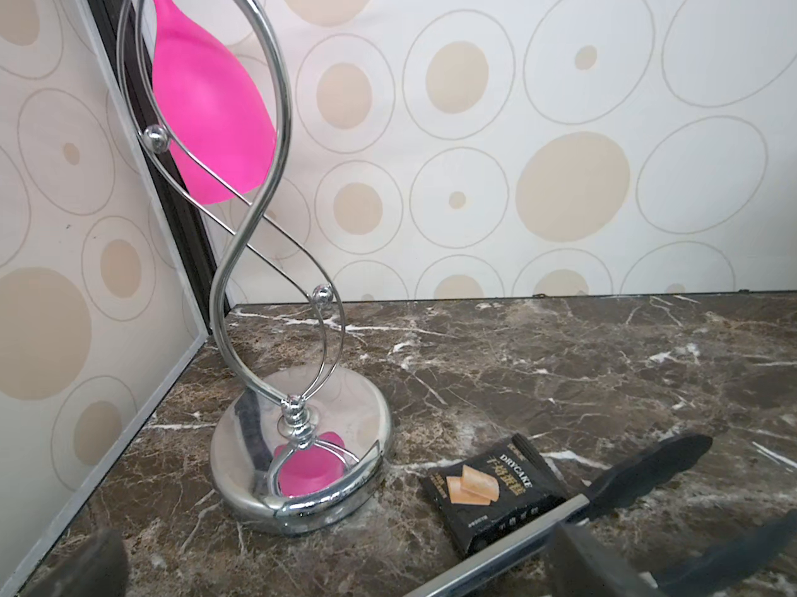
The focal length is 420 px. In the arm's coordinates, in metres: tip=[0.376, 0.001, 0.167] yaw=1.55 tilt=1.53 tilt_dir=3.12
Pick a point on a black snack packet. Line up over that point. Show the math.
Black snack packet: at (490, 490)
Spot straight below the gripper: below the picture
Error right in the picture ~ 0.077 m
Error up in the picture ~ 0.121 m
Picture right, in the arm's axes = (cos(yaw), sin(yaw)) = (cos(1.55), sin(1.55)) = (0.021, 1.000)
Picture up, in the arm's axes = (-sin(yaw), cos(yaw)) = (-1.000, 0.021)
Move = error right * picture right + error up * picture up = 0.077 * (0.021, 1.000) + 0.121 * (-1.000, 0.021) = (-0.119, 0.080) m
Goal = tip + move = (0.376, 0.001) + (-0.119, 0.080) = (0.257, 0.081) m
Distance to move = sqrt((-0.119)**2 + 0.080**2) = 0.143 m
Lined up already (within 0.02 m)? 0.143 >= 0.02, so no
